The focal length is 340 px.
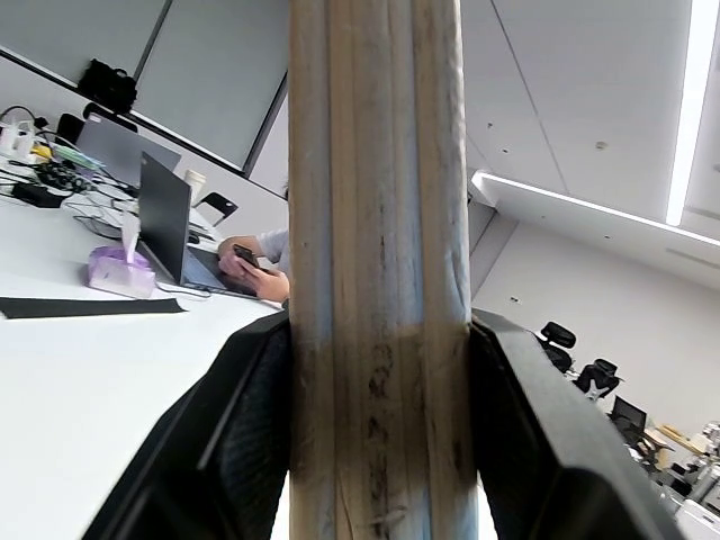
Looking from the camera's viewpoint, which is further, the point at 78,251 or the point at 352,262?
the point at 78,251

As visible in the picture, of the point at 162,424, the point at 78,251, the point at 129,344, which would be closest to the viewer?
the point at 162,424

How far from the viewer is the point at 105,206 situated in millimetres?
1056

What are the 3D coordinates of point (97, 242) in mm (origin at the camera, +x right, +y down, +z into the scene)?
(-643, -118, 801)

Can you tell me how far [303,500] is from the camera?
0.077 meters

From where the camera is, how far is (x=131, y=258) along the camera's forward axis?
642mm

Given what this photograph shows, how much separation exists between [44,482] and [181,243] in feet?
1.839

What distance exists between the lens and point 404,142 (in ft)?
0.261

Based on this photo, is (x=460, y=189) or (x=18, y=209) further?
(x=18, y=209)

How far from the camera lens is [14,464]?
0.979 feet

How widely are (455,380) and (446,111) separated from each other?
0.205 ft

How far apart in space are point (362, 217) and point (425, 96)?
33mm

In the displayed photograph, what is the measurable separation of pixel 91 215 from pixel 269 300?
20.70 inches

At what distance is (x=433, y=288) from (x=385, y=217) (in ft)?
0.064

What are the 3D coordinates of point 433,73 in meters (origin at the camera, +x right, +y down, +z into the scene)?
(0.015, -0.052, 0.081)

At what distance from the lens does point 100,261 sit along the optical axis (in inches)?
24.07

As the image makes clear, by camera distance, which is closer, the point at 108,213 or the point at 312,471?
the point at 312,471

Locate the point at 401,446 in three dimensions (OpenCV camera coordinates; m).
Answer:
(0.006, 0.034, 0.075)

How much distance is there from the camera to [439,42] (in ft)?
0.267

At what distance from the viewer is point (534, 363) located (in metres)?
0.063

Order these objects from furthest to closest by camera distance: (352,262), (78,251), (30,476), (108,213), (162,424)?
(108,213) > (78,251) > (30,476) > (352,262) > (162,424)

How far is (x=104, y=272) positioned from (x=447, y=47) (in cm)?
72.9

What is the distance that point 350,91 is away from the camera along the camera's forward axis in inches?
3.15
